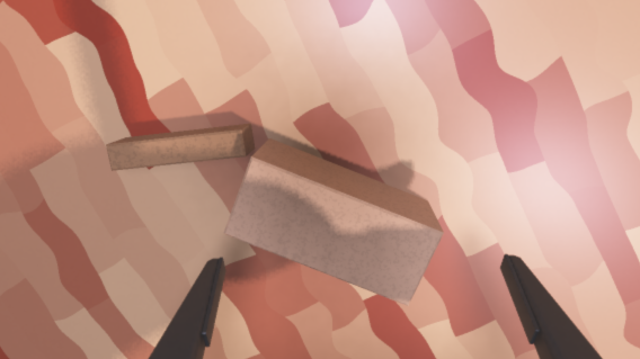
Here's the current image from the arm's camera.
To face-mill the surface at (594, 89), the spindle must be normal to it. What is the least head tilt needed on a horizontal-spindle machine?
90°

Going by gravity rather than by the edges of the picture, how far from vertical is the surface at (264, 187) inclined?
90°

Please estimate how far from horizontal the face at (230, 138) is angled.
2°

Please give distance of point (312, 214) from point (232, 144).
1.6 inches

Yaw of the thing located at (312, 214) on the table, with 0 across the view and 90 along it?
21°

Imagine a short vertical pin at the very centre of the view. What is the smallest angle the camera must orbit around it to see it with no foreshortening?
74°

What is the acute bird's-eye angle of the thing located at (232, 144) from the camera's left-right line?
7°

